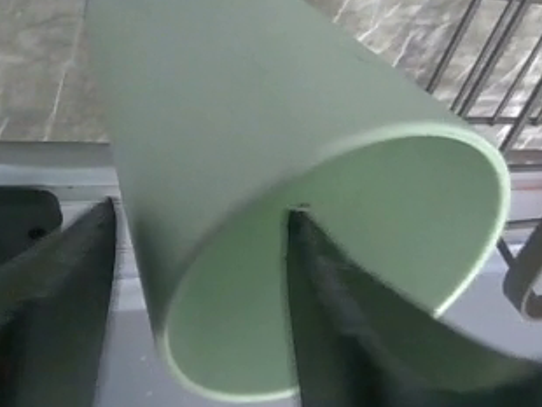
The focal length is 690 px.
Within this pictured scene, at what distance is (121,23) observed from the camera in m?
0.186

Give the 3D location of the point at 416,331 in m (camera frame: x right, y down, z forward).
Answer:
(0.017, 0.015, 0.084)

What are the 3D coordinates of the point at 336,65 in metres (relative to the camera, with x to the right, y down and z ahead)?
(0.014, -0.030, 0.146)

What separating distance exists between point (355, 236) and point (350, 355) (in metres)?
0.120

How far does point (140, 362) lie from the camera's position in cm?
37.7

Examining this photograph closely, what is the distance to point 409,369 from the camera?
0.066 meters

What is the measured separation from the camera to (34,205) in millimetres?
263

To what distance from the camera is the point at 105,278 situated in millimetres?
142

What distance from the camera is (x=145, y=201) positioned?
146mm

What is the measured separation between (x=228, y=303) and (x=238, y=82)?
6.4cm

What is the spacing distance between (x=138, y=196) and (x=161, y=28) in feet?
0.158

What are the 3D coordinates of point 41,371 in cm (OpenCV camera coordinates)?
(-3.2, 2.3, 9.7)

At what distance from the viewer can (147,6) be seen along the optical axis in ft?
0.596

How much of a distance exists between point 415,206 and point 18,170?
153 millimetres

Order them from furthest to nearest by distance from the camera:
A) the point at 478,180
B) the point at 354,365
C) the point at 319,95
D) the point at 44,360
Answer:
1. the point at 478,180
2. the point at 319,95
3. the point at 44,360
4. the point at 354,365

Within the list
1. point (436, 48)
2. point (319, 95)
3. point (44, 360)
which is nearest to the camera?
point (44, 360)

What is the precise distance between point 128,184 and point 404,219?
0.248ft

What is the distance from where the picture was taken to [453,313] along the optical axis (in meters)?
0.495

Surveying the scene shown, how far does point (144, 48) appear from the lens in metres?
0.171

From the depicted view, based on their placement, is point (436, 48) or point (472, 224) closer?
point (472, 224)

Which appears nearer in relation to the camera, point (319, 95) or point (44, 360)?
point (44, 360)

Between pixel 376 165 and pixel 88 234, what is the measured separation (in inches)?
3.63

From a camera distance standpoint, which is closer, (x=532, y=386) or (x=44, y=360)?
(x=532, y=386)
